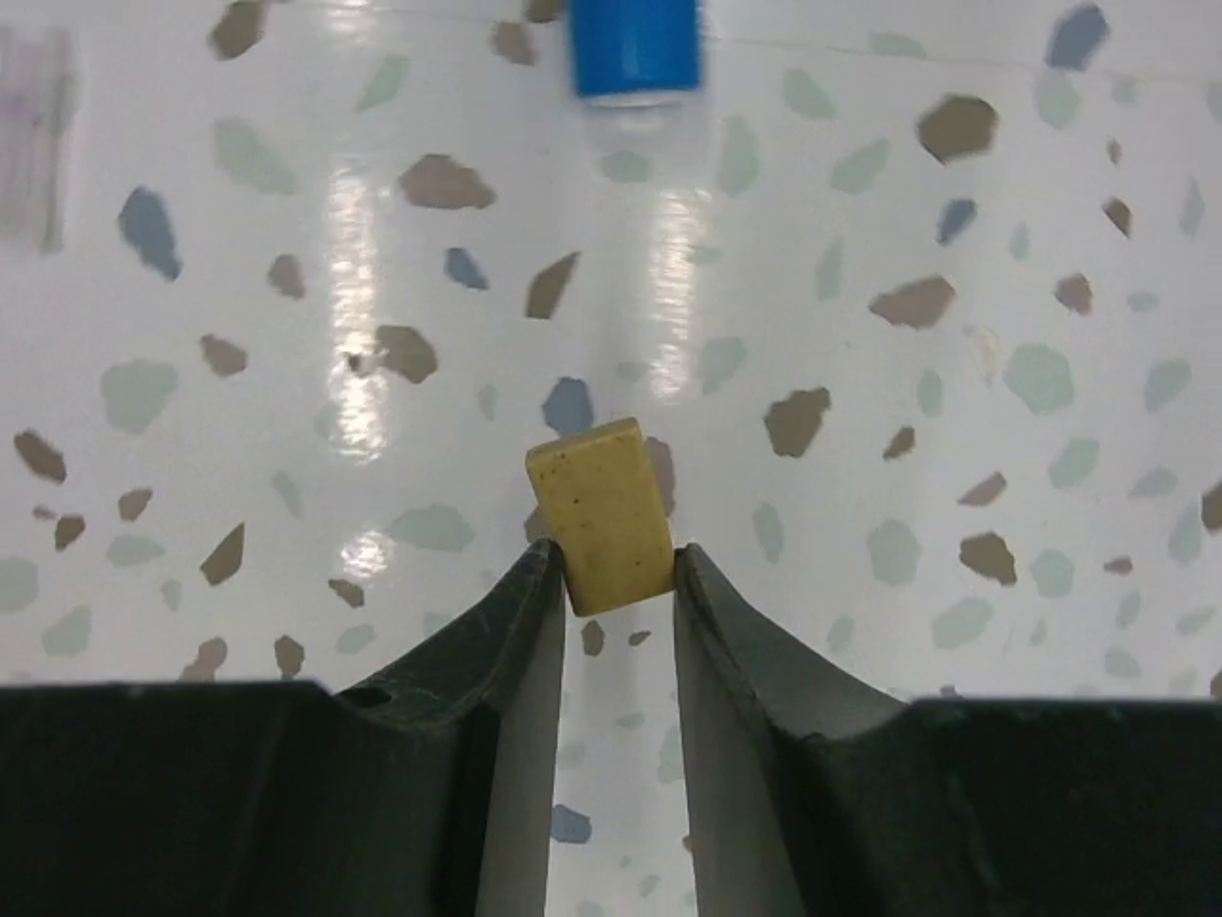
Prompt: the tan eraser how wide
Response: 2.2 cm

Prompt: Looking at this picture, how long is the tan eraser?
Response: 3.3 cm

